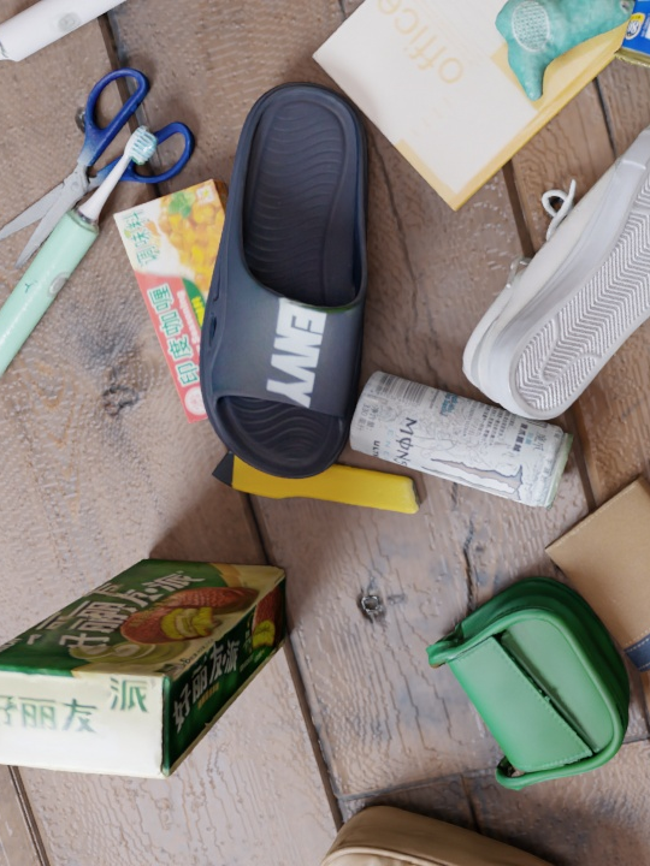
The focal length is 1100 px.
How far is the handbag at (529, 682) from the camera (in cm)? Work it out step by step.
Edge pixels: (491, 598), (590, 771)
Actual span parallel to the image plane ~ 14.1 cm
Apparent span = sqrt((590 - 491)**2 + (771 - 598)**2) = 199 px
Depth = focal length * actual span / apparent span = 1100 * 14.1 / 199 = 77.9 cm
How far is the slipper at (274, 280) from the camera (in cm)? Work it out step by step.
Edge pixels: (301, 82), (271, 475)
Actual span parallel to the image plane ~ 25.9 cm
Apparent span = sqrt((301 - 271)**2 + (475 - 82)**2) = 394 px
Depth = focal length * actual span / apparent span = 1100 * 25.9 / 394 = 72.3 cm
